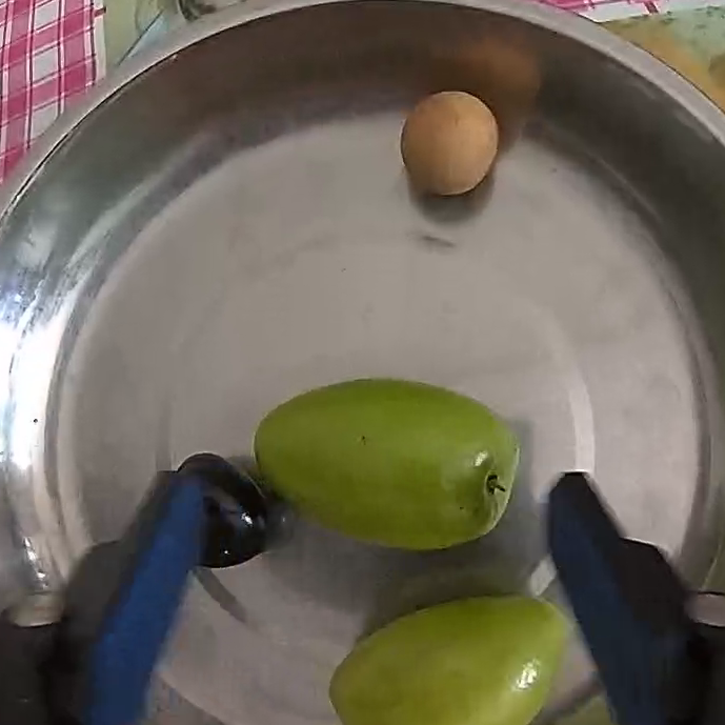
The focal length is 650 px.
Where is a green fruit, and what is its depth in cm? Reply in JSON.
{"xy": [385, 460], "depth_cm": 12.6}
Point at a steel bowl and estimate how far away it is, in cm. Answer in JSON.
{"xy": [216, 242], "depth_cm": 17.6}
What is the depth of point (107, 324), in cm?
17.5
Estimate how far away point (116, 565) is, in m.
0.081
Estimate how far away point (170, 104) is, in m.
0.165
